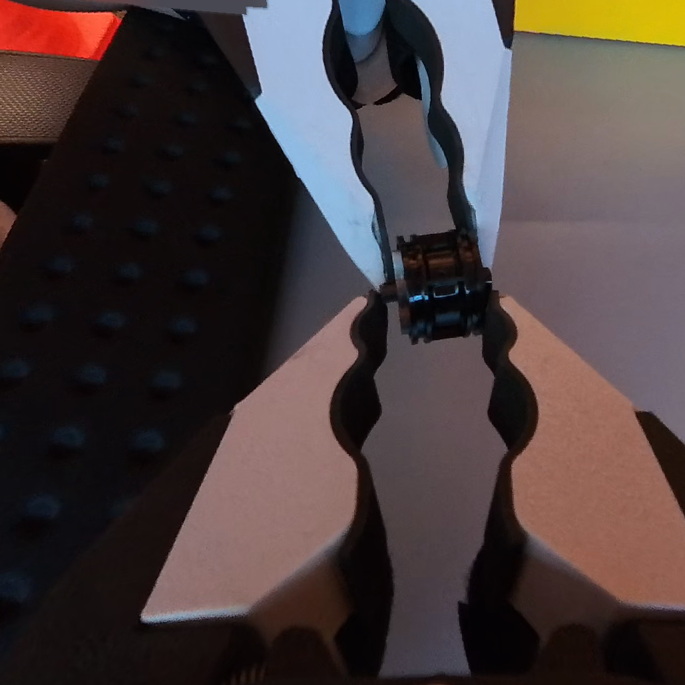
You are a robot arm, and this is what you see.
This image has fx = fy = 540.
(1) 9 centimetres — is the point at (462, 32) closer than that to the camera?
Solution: no
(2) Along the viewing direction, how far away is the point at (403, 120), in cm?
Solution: 29.3 centimetres
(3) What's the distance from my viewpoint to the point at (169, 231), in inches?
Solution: 8.9 inches
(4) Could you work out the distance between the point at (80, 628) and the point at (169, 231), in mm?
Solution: 179 millimetres
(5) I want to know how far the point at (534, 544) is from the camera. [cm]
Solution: 6.7 centimetres
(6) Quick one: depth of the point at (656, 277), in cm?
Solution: 24.0 centimetres
